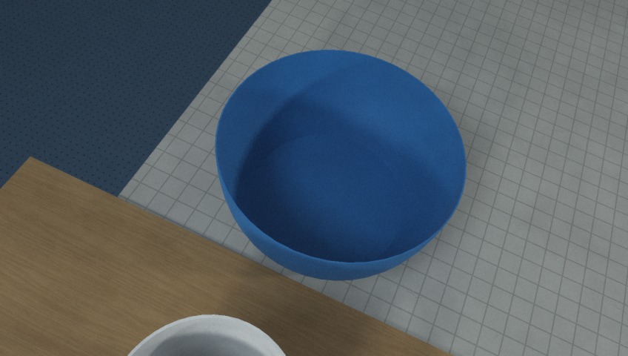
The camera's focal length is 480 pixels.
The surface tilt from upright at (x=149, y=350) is 1 deg.
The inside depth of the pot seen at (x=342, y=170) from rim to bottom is 8.9 cm.
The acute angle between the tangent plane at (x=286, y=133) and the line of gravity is 32 deg.
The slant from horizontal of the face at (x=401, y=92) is 86 deg.
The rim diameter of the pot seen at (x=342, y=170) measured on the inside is 18.4 cm.
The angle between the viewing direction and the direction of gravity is 30 deg.
